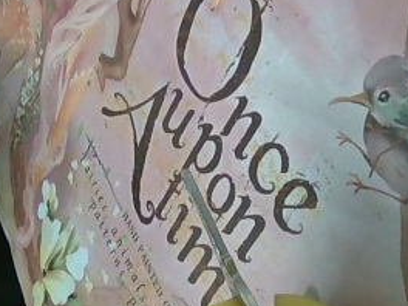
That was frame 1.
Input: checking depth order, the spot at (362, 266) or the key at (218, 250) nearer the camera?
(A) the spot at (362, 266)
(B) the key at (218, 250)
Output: A
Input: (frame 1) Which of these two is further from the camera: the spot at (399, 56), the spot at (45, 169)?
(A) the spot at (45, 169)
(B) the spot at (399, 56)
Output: A
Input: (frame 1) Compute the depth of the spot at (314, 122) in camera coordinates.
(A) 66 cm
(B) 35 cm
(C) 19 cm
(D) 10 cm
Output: D
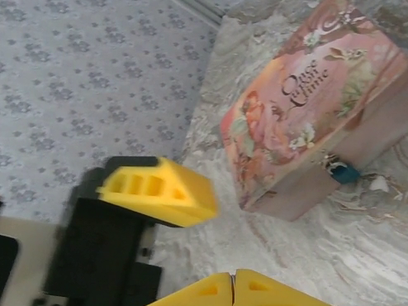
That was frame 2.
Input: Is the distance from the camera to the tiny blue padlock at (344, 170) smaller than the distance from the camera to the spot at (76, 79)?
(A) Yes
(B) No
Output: A
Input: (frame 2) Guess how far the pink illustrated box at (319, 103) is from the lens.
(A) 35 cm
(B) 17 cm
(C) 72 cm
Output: A
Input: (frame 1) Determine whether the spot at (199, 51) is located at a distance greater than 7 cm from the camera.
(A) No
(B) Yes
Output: B
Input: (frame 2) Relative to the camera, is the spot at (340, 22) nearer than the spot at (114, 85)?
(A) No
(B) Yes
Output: B
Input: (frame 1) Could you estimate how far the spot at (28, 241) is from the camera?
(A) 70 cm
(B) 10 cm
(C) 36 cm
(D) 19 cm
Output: D
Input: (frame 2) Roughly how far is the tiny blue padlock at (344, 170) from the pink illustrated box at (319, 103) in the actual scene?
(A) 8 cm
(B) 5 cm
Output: A
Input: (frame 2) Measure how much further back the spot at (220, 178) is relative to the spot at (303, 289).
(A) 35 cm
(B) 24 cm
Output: B
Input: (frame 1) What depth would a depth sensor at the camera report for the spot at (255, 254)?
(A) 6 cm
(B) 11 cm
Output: B
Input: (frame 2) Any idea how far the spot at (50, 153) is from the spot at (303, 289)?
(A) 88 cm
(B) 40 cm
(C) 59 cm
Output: C
